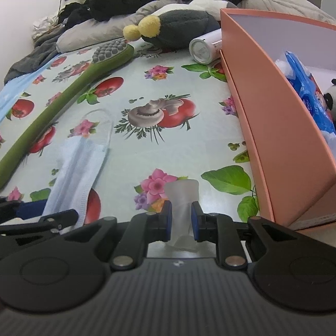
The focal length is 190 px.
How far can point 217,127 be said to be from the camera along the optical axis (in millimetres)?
244

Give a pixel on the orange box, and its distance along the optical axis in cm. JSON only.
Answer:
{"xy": [274, 124], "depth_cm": 12.4}

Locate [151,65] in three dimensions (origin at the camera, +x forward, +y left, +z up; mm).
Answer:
(369, 38, 219)

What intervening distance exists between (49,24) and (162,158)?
76.71 inches

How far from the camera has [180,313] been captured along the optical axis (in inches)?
1.46

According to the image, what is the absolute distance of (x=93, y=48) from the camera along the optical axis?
1.672ft

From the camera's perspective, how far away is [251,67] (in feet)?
0.518

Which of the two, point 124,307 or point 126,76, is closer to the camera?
point 124,307

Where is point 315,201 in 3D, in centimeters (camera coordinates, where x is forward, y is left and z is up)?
(7.7, -7.6, -1.9)

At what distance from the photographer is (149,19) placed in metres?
0.297

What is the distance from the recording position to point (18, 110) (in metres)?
0.357

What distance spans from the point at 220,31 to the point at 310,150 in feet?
1.218

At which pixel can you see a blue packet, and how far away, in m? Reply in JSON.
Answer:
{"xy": [303, 85], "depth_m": 0.135}

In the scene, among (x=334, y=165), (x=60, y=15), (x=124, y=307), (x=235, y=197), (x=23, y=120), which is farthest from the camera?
(x=60, y=15)

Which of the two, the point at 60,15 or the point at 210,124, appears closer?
the point at 210,124

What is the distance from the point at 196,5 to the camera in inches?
13.54

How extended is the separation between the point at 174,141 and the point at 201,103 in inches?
3.33

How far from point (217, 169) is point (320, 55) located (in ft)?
1.224

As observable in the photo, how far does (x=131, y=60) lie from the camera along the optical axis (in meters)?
0.408
